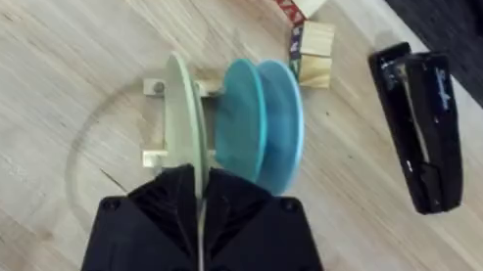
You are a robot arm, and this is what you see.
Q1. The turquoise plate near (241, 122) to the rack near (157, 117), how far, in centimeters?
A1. 10 cm

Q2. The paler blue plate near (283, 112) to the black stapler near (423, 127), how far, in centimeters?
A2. 18 cm

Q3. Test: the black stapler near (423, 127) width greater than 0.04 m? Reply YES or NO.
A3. YES

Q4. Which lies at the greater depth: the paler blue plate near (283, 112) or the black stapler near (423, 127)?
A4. the black stapler

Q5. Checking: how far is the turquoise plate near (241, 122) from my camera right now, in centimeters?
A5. 28 cm

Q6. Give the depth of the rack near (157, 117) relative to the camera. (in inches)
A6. 14 in

